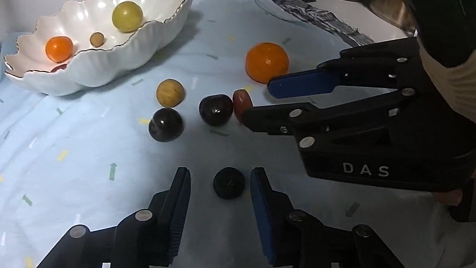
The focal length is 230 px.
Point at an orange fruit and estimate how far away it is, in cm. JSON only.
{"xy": [266, 59], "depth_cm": 20.8}
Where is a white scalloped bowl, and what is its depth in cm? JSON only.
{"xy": [164, 3], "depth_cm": 31.4}
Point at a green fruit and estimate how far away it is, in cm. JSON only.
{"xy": [127, 14], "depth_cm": 28.2}
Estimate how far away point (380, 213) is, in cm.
12.1
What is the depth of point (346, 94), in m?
0.206
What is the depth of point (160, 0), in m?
0.320
